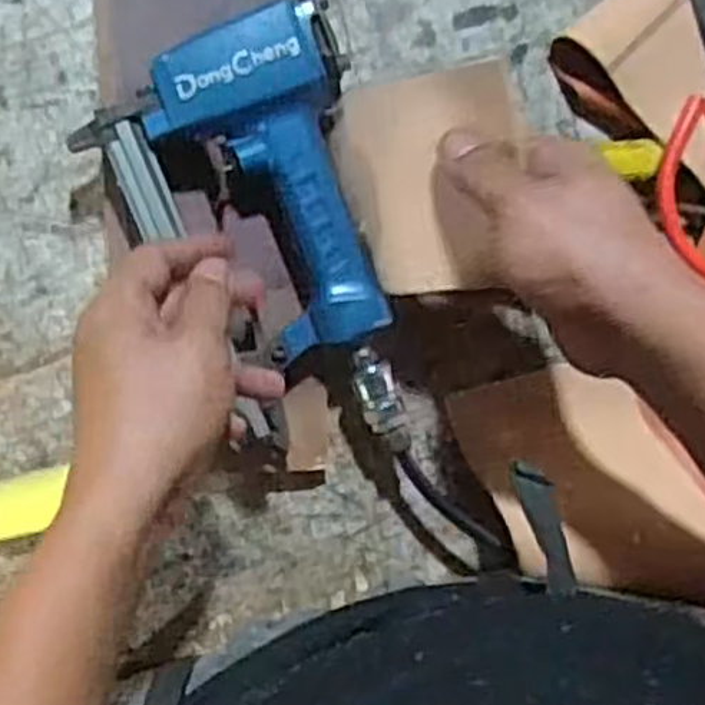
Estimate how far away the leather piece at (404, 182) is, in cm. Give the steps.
Edges: (428, 71), (428, 294)
Physical size ≈ 10.6 cm
Apparent size = 294 − 71 = 223 px
Focal length ≈ 980 px
Depth = focal length × physical size ÷ apparent size = 980 × 10.6 ÷ 223 = 46.6 cm
